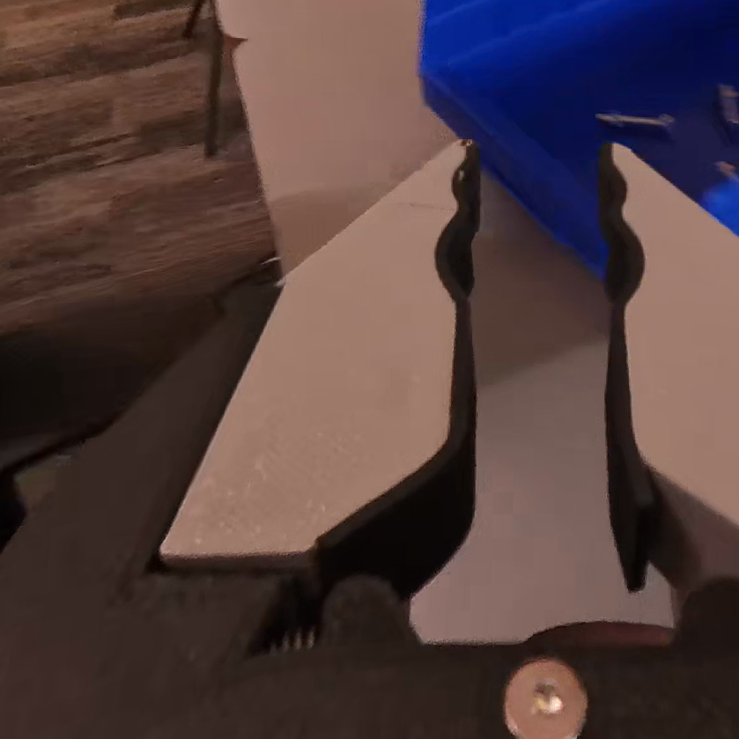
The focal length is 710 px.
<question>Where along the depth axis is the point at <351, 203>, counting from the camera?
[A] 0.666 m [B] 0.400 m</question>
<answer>B</answer>
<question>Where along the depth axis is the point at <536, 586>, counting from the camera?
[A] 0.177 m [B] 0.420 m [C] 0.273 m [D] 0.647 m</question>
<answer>C</answer>
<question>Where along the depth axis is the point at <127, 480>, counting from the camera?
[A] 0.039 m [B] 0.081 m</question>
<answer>B</answer>
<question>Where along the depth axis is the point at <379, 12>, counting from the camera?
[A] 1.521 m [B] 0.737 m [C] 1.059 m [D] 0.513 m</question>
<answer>D</answer>
